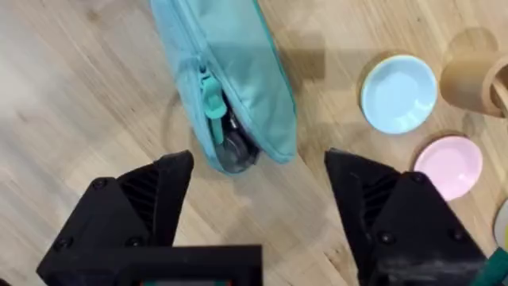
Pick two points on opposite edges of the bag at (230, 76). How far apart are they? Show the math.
Real size ≈ 9.3 cm
Edge pixels: (180, 94), (279, 60)
Size in pixels = √((279 - 180)² + (94 - 60)²) = 105 px
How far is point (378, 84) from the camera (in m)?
0.299
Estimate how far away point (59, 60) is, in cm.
28.5
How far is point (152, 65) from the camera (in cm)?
29.2
